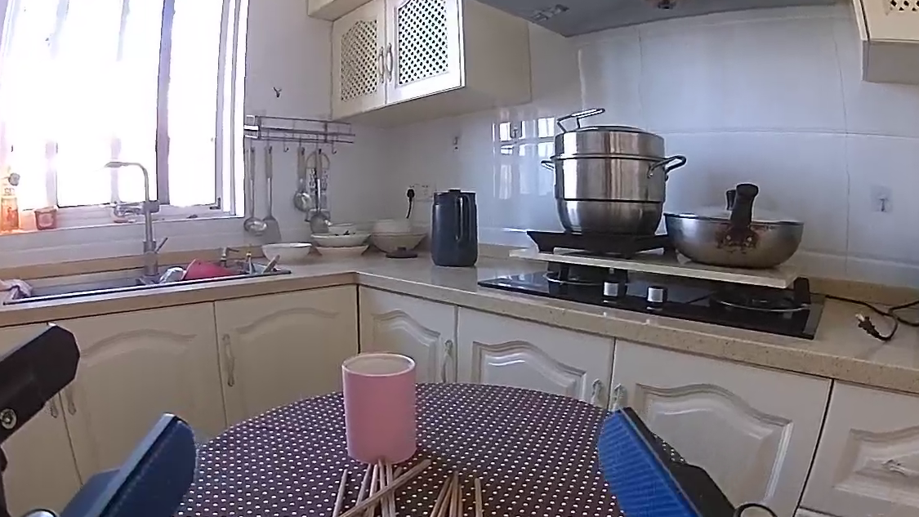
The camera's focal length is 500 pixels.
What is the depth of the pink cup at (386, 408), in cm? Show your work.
Actual span ≈ 8.3 cm
Opposite edges: (343, 409), (415, 408)
Apparent span = √((415 - 343)² + (409 - 408)²) = 72 px
Depth = focal length · actual span / apparent span = 500 · 8.3 / 72 = 57.6 cm
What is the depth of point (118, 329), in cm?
105.3
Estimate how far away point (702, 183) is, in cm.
115.3
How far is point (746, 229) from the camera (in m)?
0.749
